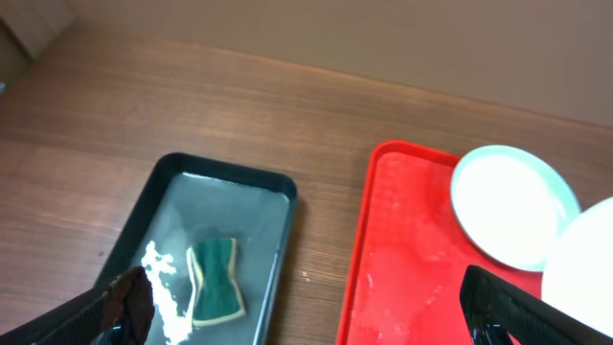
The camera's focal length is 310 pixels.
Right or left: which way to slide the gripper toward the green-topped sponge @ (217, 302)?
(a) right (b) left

b

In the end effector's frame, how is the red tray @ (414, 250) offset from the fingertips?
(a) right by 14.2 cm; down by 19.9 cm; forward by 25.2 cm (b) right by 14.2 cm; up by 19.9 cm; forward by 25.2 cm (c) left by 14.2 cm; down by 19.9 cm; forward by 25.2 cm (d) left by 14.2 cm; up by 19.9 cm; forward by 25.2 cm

a

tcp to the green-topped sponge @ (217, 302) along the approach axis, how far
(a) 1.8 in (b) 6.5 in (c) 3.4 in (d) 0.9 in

b

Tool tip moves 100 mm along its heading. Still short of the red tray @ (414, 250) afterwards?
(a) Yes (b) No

a

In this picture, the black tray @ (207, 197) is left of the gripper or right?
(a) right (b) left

b

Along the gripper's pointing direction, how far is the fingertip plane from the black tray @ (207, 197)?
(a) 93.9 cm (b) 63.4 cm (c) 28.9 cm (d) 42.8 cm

c

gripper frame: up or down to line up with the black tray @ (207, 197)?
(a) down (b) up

a

